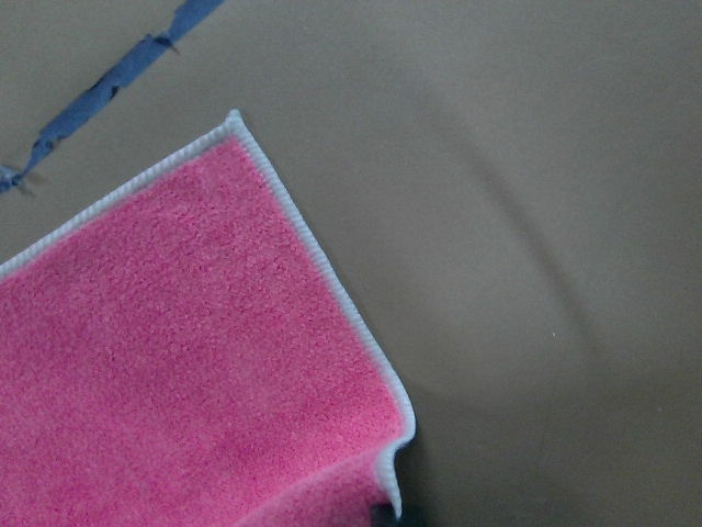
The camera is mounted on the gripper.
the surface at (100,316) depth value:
23 cm
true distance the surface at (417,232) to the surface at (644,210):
9 cm
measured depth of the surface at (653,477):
22 cm
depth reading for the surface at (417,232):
21 cm
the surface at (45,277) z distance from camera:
23 cm
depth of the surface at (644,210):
21 cm
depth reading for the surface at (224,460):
23 cm
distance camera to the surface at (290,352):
22 cm
